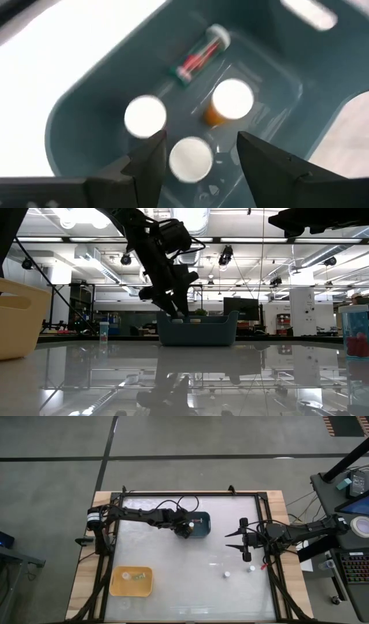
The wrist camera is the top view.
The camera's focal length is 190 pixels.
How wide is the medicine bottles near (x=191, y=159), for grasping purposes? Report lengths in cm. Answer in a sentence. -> The width across the medicine bottles near (x=191, y=159) works out to 2.7 centimeters.
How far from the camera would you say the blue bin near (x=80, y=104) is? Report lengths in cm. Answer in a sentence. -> The camera is separated from the blue bin near (x=80, y=104) by 11.1 centimeters.
